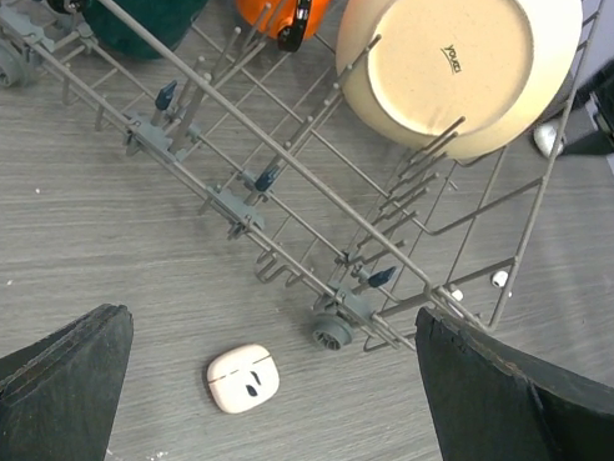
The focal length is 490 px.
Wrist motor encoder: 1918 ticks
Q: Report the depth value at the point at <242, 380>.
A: ~14 in.
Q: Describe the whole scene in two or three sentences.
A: A grey wire dish rack, like one from a dishwasher, sits on a grey wood-grain surface with a cream dish, an orange item and a dark green item in it. A small off-white block with dark marks lies on the surface in front of the rack. Two black gripper fingers reach in from the bottom of the view.
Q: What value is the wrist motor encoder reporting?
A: The wrist motor encoder reads 1918 ticks.
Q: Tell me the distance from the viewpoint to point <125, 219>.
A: ~15 in.
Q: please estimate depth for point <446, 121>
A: ~18 in.
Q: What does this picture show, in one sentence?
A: It shows a robot gripper's view of a grey wire rack holding dishes on a grey wood-grain surface.
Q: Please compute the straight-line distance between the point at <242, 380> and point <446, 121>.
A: ~11 in.
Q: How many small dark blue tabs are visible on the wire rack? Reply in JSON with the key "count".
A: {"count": 3}
